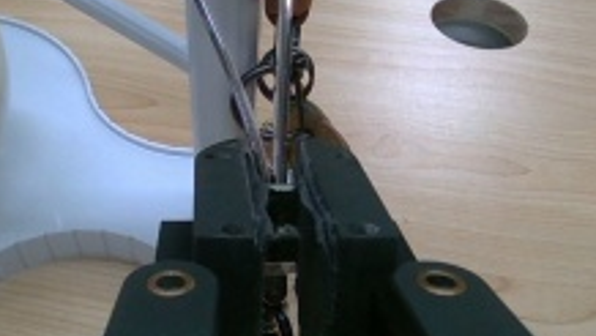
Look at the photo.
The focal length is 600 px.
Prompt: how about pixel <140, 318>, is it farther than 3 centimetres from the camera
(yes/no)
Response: Yes.

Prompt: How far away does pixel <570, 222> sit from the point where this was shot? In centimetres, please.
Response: Maybe 24.3 centimetres.

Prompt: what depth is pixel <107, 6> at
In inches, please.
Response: 6.0 inches, roughly.

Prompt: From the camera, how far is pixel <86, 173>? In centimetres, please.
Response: Around 22.2 centimetres.

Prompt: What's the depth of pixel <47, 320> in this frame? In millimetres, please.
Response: Roughly 195 millimetres.

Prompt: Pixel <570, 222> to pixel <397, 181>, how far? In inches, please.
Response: Approximately 2.6 inches.

